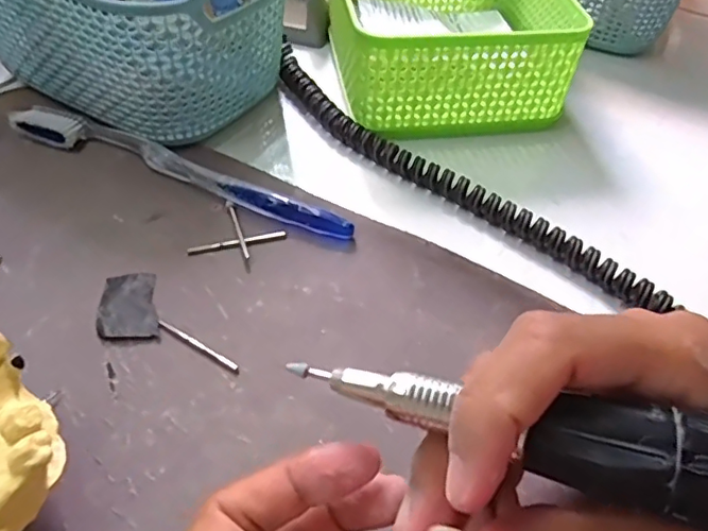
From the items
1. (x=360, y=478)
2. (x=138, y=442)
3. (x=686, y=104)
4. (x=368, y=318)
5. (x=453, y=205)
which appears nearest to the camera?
(x=360, y=478)

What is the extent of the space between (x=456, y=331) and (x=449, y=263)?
3.1 centimetres

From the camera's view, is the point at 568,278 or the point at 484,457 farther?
the point at 568,278

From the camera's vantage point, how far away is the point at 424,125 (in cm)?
33.0

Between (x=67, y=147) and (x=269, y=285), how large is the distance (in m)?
0.14

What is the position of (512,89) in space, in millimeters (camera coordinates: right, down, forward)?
(88, -97, 321)

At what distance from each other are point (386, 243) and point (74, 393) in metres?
0.14

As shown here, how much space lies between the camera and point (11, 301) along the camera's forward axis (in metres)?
0.25

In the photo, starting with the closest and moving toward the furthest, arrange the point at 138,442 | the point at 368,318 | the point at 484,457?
the point at 484,457
the point at 138,442
the point at 368,318

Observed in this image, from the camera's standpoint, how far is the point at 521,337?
13.7 centimetres

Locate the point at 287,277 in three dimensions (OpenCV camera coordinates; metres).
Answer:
(-0.029, 0.005, 0.264)

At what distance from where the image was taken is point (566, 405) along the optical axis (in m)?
0.14

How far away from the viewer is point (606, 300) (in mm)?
266

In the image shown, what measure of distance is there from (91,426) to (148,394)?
2.1 centimetres

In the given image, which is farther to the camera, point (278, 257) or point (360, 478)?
point (278, 257)

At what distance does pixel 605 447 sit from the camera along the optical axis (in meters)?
0.13

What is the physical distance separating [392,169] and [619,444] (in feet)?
0.67

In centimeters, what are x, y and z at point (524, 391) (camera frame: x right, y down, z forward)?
(3.8, 2.8, 13.2)

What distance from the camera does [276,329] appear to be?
246 mm

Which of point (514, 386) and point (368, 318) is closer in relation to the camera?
point (514, 386)

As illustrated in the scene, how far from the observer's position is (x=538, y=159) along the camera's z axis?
0.33 metres

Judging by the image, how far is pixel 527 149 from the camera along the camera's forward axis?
1.104ft

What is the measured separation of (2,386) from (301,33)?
0.29 m
